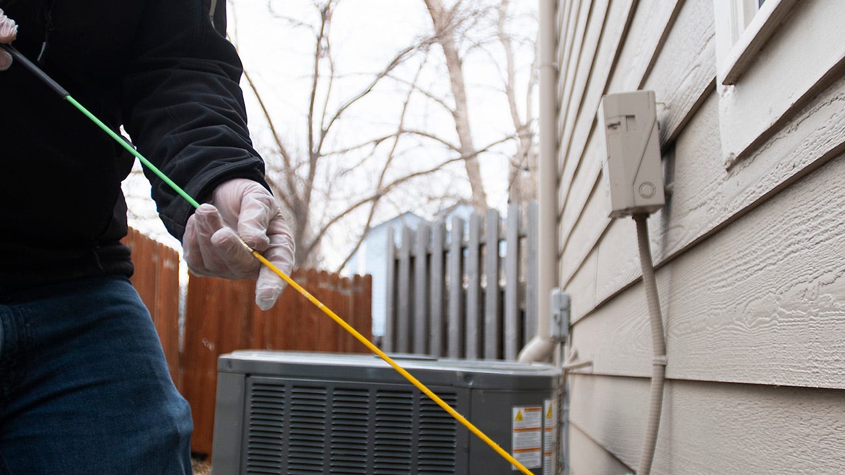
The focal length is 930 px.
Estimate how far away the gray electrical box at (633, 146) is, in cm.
189.4
